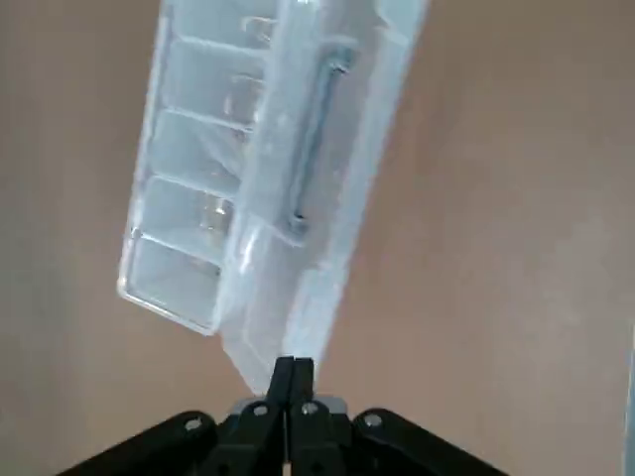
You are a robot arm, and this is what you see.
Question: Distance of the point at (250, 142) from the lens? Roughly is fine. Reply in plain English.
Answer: The point at (250, 142) has a depth from the camera of 13 inches.

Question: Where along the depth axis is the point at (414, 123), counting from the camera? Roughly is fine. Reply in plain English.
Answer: Looking through the camera, the point at (414, 123) is about 13 inches away.

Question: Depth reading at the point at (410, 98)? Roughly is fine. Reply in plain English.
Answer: The camera is separated from the point at (410, 98) by 13 inches.

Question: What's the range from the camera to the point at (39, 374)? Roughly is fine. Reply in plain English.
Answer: The camera is separated from the point at (39, 374) by 22 inches.

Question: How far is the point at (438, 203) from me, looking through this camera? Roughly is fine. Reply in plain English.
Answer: The image puts the point at (438, 203) at a depth of 14 inches.

